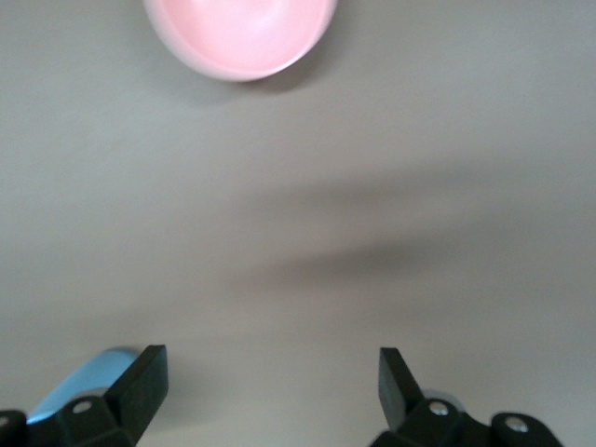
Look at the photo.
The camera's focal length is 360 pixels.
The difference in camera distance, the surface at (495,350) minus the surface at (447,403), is 29.5 cm.
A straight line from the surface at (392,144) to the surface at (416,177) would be 4.0 cm long.
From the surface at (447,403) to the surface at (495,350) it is 35.5 cm.
